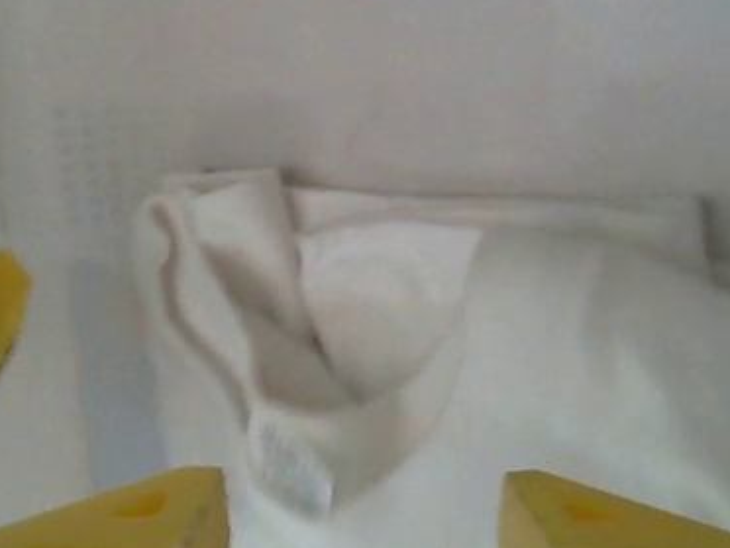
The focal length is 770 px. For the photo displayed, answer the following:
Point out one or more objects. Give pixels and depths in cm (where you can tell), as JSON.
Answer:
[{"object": "collar", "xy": [379, 407], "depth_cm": 19.7}, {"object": "small tag", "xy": [289, 466]}]

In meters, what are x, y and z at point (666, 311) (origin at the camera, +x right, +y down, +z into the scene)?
(0.056, 0.007, 0.144)

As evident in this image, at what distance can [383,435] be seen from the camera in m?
0.195

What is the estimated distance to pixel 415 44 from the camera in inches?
6.97

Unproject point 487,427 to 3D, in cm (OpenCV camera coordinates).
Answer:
(2.8, 3.5, 17.8)

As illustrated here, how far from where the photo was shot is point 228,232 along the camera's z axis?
242 millimetres

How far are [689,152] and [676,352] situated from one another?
3.7 cm

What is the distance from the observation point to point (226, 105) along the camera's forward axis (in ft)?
0.789

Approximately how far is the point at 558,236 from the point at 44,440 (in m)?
0.383

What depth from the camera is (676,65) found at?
13.3 centimetres

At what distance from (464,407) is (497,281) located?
32mm

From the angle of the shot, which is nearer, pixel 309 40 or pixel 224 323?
pixel 309 40

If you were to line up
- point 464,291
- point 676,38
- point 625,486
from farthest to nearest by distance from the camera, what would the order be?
1. point 464,291
2. point 625,486
3. point 676,38

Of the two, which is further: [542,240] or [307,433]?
[307,433]

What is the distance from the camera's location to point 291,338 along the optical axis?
232 mm

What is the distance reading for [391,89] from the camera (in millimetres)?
186

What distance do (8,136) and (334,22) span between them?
0.895 feet

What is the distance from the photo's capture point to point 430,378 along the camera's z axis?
19.2 centimetres
